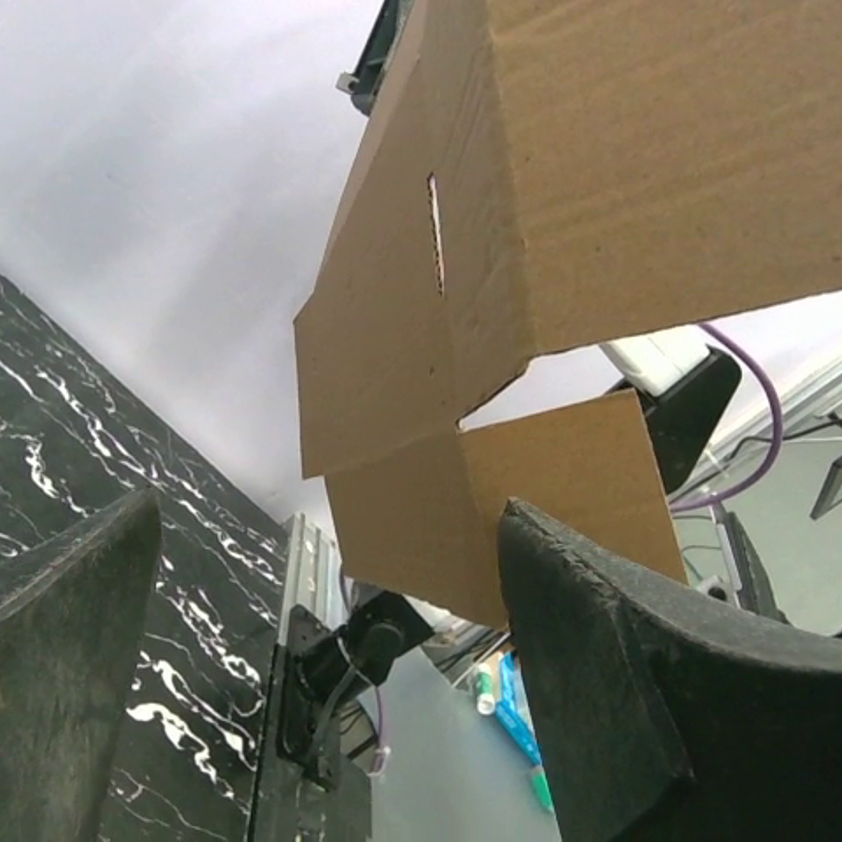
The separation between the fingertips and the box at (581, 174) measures 3.3in.
